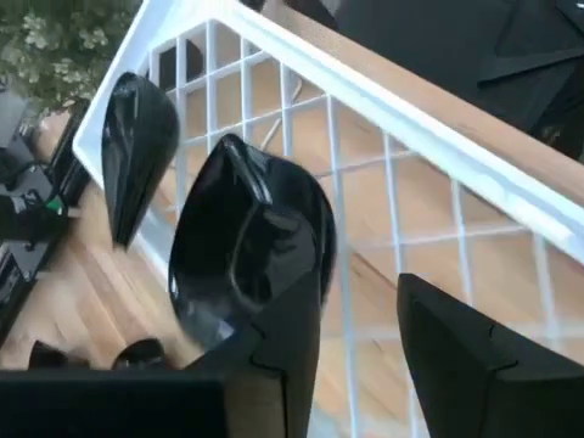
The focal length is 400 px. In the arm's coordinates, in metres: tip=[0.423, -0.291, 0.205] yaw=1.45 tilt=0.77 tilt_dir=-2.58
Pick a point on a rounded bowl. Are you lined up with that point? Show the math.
Rounded bowl: pixel (251, 237)
Where the gripper would land, going straight down: (488, 299)
Error right in the picture ≈ -0.061 m
Error up in the picture ≈ 0.023 m
Picture right, in the arm's axes = (cos(yaw), sin(yaw)) = (cos(1.45), sin(1.45)) = (0.121, 0.993)
Picture up, in the arm's axes = (-sin(yaw), cos(yaw)) = (-0.993, 0.121)
Move = error right * picture right + error up * picture up = -0.061 * (0.121, 0.993) + 0.023 * (-0.993, 0.121) = (-0.030, -0.058) m
Goal = tip + move = (0.423, -0.291) + (-0.030, -0.058) = (0.393, -0.349) m
Distance to move = sqrt((-0.030)^2 + (-0.058)^2) = 0.065 m
Lined up (within 0.02 m)? 0.065 >= 0.02, so no
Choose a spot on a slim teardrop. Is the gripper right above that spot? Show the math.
Slim teardrop: pixel (132, 144)
Where the gripper would land, going straight down: (488, 299)
Error right in the picture ≈ -0.135 m
Error up in the picture ≈ 0.076 m
Picture right, in the arm's axes = (cos(yaw), sin(yaw)) = (cos(1.45), sin(1.45)) = (0.121, 0.993)
Picture up, in the arm's axes = (-sin(yaw), cos(yaw)) = (-0.993, 0.121)
Move = error right * picture right + error up * picture up = -0.135 * (0.121, 0.993) + 0.076 * (-0.993, 0.121) = (-0.092, -0.125) m
Goal = tip + move = (0.423, -0.291) + (-0.092, -0.125) = (0.331, -0.416) m
Distance to move = sqrt((-0.092)^2 + (-0.125)^2) = 0.155 m
Lined up (within 0.02 m)? 0.155 >= 0.02, so no
